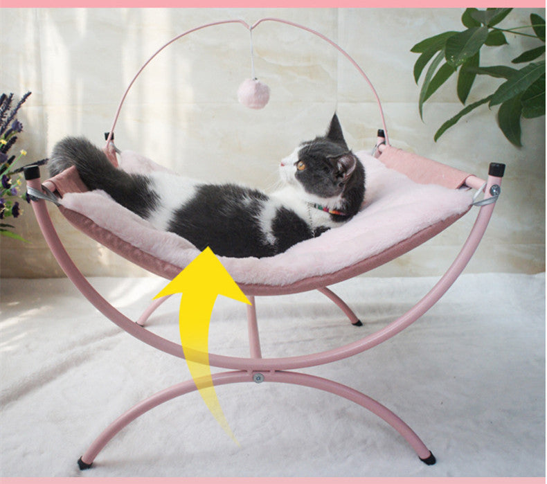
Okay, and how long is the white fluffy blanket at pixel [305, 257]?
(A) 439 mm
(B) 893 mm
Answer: (A)
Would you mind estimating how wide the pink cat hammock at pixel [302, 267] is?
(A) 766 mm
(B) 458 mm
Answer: (B)
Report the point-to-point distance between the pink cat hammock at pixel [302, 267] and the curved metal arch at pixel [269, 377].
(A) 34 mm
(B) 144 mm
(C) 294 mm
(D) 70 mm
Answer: (B)
